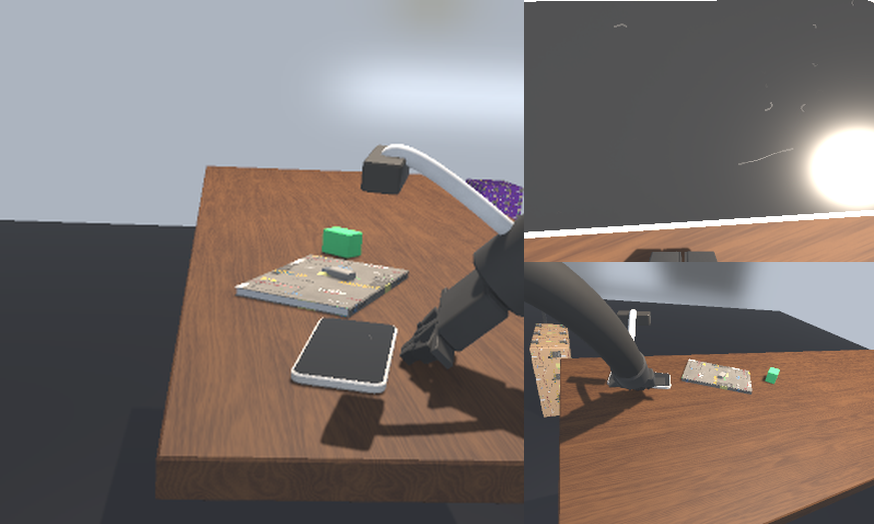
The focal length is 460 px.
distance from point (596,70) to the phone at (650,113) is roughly 21 millimetres
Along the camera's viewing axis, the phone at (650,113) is 142 millimetres out.
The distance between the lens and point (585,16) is 142 millimetres.
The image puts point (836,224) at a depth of 158 millimetres.
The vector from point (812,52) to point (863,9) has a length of 23 millimetres.
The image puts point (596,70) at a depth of 141 millimetres.
